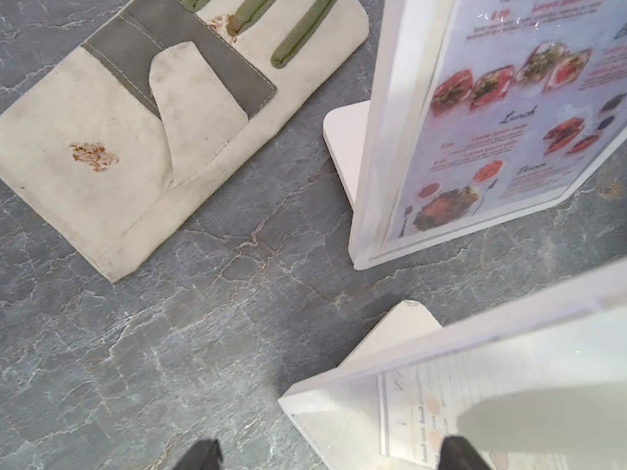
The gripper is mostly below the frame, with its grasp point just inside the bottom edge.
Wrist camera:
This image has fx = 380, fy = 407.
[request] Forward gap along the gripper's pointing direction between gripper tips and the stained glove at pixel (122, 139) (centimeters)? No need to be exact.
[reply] 19 cm
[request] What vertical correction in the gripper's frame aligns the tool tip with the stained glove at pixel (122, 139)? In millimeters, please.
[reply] up: 35 mm
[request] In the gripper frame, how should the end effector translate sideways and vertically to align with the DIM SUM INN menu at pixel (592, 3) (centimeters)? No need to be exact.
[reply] right: 9 cm, up: 10 cm
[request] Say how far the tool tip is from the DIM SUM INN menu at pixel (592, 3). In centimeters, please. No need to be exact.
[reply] 16 cm
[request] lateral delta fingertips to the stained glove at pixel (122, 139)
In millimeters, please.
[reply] left: 133 mm
